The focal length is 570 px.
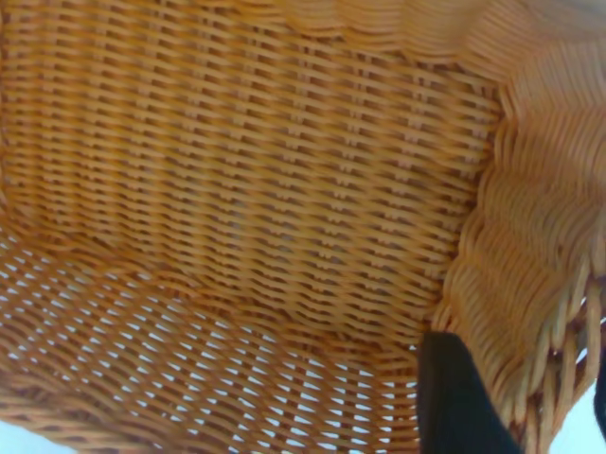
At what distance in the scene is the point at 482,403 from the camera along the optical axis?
0.10m

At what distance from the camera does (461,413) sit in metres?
0.09

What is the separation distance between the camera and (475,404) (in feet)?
0.31

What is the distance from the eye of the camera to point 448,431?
8.8cm

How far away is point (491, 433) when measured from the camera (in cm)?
8.8
